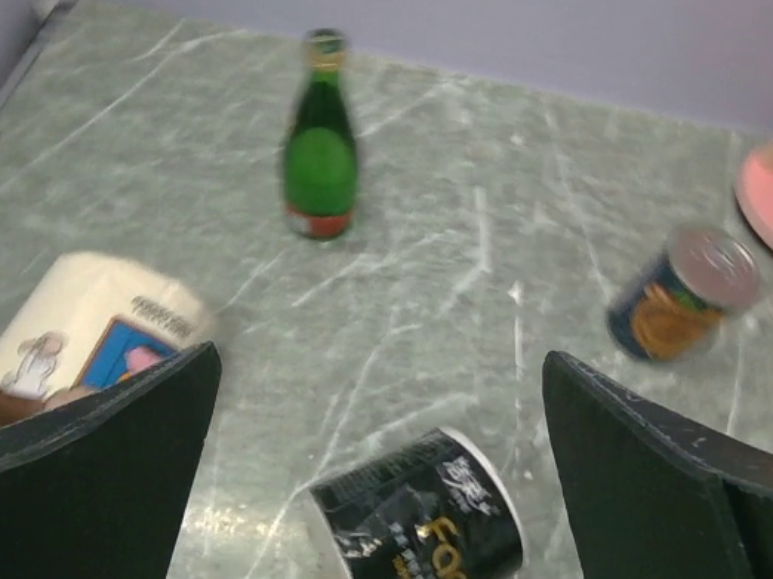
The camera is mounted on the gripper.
Question: Would the tin can at (701, 282) have to move leftward in the image to sit directly above or below the black can at (413, 530)? Format: JSON
Answer: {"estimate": "yes"}

Question: If you edit the photo so the tin can at (701, 282) and the green bottle at (319, 160) trade places, would the green bottle at (319, 160) then be on the left or right of the tin can at (701, 282)? Format: JSON
Answer: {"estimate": "right"}

